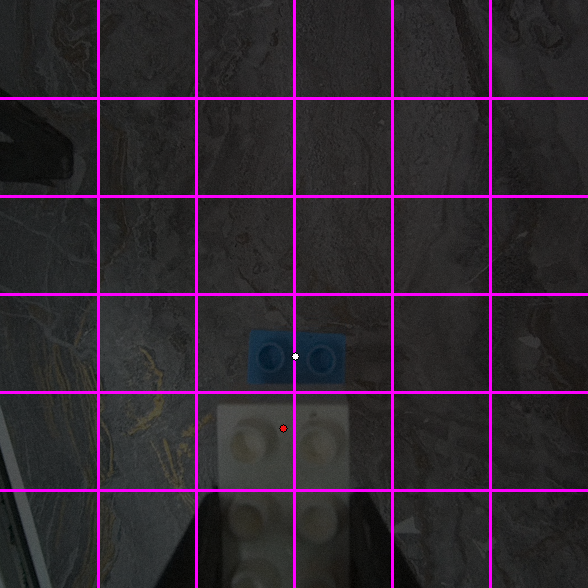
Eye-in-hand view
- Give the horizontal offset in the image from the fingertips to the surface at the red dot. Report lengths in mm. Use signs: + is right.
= -2
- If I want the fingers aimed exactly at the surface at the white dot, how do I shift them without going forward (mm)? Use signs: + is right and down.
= [+1, -26]
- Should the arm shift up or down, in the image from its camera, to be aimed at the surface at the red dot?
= up
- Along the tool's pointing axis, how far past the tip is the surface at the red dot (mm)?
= 5
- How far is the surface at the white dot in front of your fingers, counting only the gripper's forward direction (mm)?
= 29
